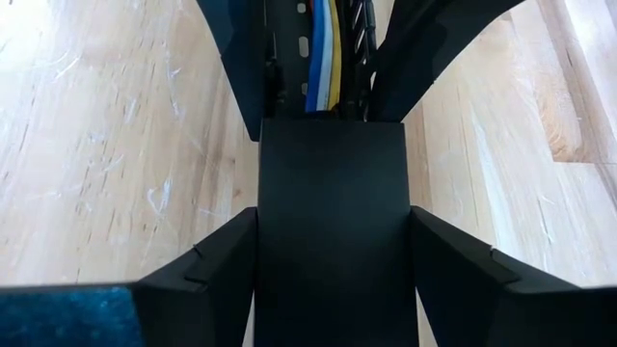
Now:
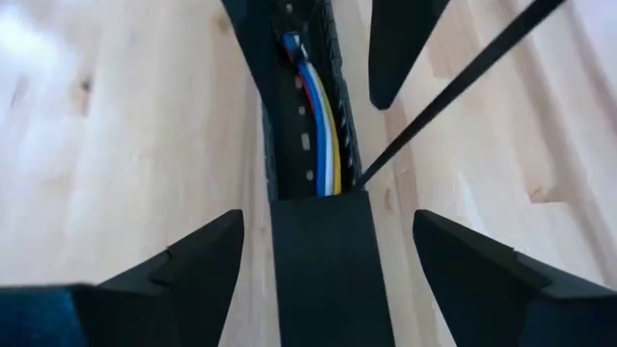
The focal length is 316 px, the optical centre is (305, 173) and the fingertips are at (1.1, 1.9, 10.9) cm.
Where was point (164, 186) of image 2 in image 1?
[111, 96]
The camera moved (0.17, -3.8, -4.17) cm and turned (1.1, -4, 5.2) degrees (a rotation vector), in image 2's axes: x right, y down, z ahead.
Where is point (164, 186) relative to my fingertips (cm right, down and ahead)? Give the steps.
Match in image 1: (111, 96)
Lens distortion: small
Corrected for the turn = (111, 96) rotated by (-1.1, 4, -5.2) degrees = (135, 121)
Disparity in y = 121 - 186 = -65 px
Pixels from centre = 121 - 173 = -52 px
Depth = (focal length · move down - pixels from centre · move ahead) / disparity = (316 · (-3.8) - (-52) · (-4.17)) / (-65) = (-1200.8 - 216.84) / (-65) = -1417.64 / (-65) = 21.8 cm
Right of the camera = (x - centre x) · depth / focal length = (164 - 305) · 21.8 / 316 = -9.7 cm
Down from the camera = (y - centre y) · depth / focal length = (186 - 173) · 21.8 / 316 = 0.9 cm
Offset = (right, down, depth) - fingertips = (-9.7, 0.9, 21.8) - (1.1, 1.9, 10.9) = (-10.8, -1.0, 10.9) cm
Between the fingers? no
